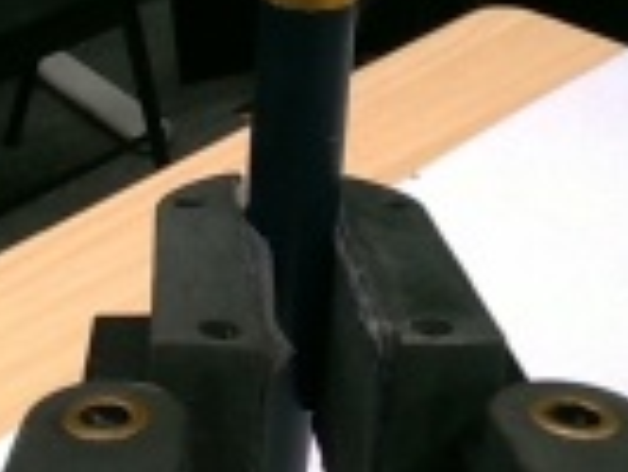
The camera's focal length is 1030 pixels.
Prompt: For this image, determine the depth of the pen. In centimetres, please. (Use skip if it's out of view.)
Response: 9 centimeters

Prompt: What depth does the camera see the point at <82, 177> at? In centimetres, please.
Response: 151 centimeters

